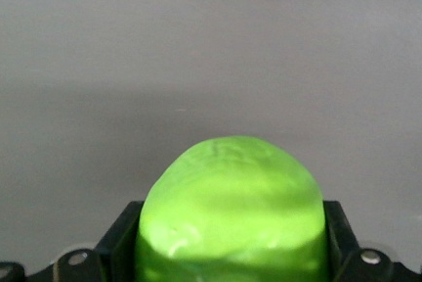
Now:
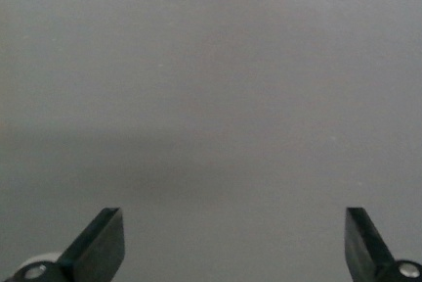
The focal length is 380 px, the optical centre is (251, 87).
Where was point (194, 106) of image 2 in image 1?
hidden
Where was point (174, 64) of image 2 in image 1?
[197, 109]
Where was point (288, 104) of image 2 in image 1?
[359, 169]
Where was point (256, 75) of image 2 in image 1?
[314, 128]
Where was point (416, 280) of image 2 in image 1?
on the gripper
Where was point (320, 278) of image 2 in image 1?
out of view
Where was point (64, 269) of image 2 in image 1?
on the gripper
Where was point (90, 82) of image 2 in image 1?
[81, 131]
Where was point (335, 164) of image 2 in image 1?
[421, 252]
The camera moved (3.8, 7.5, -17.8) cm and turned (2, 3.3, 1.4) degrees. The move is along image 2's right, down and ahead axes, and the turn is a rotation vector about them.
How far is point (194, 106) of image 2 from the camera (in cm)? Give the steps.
Same point in image 1: hidden, so can't triangulate
Depth: about 59.0 cm
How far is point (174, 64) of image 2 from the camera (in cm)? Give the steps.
Same point in image 1: (197, 109)
Lens distortion: small
Without the rotation = (197, 109) rotated by (-2, -3.3, -1.4) degrees = (175, 124)
Shift in y = 124 - 64 = 60 px
Pixels from centre = 124 - 87 = 37 px
Depth = (focal length * move down - pixels from centre * move ahead) / shift = (380 * 7.5 - 37 * (-17.8)) / 60 = (2850 - (-658.6)) / 60 = 3508.6 / 60 = 58.5 cm
